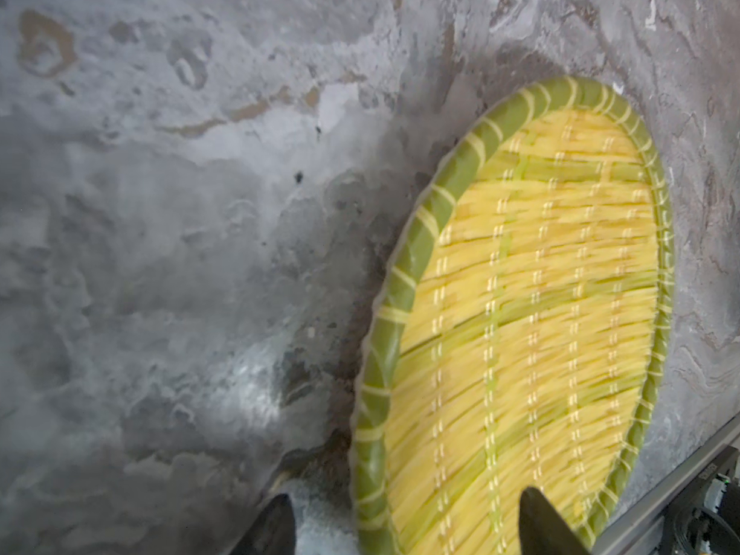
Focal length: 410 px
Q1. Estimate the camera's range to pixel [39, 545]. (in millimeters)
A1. I'd estimate 78 millimeters.

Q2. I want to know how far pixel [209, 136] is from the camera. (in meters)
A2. About 0.084 meters.

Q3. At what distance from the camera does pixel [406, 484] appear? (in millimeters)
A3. Maybe 105 millimeters.

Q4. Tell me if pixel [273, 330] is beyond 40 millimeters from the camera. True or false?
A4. True.

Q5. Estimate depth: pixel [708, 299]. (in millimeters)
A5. 297 millimeters from the camera.

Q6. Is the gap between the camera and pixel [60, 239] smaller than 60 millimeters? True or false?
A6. False.

